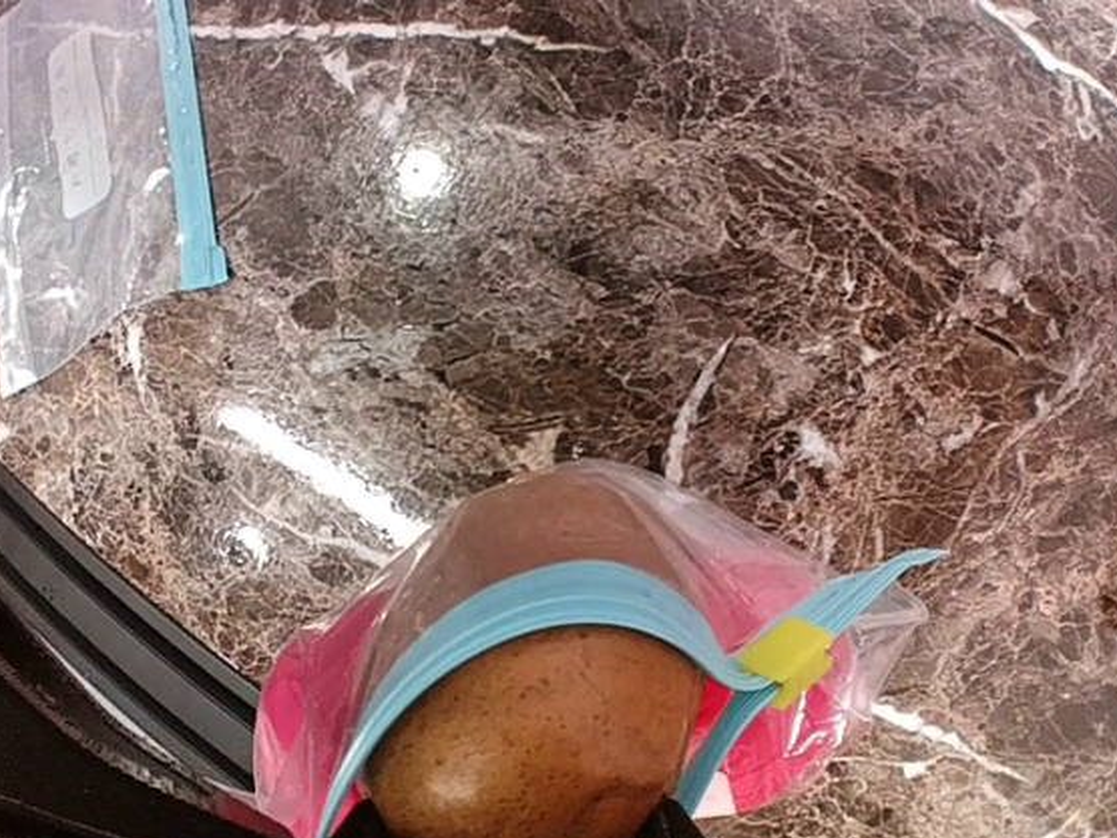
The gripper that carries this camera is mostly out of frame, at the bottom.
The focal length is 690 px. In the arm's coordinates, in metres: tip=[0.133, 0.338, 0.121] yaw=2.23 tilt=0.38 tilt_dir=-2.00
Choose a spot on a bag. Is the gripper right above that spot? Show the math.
Bag: at (89, 171)
Going straight down, the gripper lands at: (518, 833)
Offset right in the picture ~ -0.191 m
Offset up in the picture ~ 0.161 m
Picture right, in the arm's axes = (cos(yaw), sin(yaw)) = (cos(2.23), sin(2.23)) = (-0.612, 0.790)
Picture up, in the arm's axes = (-sin(yaw), cos(yaw)) = (-0.790, -0.612)
Move = offset right * picture right + offset up * picture up = -0.191 * (-0.612, 0.790) + 0.161 * (-0.790, -0.612) = (-0.010, -0.249) m
Target = tip + move = (0.133, 0.338) + (-0.010, -0.249) = (0.123, 0.089) m
Length of the move = sqrt((-0.010)**2 + (-0.249)**2) = 0.249 m
Lined up (within 0.02 m)? 0.249 >= 0.02, so no
